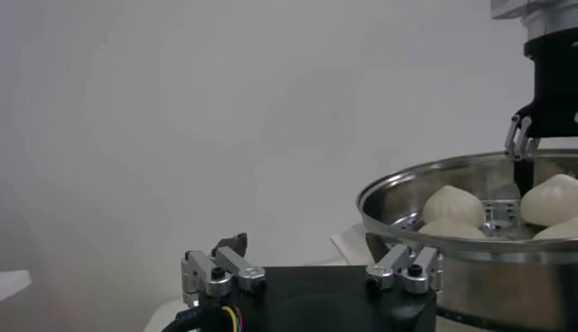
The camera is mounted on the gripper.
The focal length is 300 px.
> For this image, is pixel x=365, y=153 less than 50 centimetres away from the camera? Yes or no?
No.
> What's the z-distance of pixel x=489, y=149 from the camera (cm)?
69.0 centimetres.
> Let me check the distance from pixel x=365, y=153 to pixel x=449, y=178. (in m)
0.223 metres.
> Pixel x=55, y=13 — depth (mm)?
567 millimetres.
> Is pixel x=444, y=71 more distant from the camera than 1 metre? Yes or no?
No.
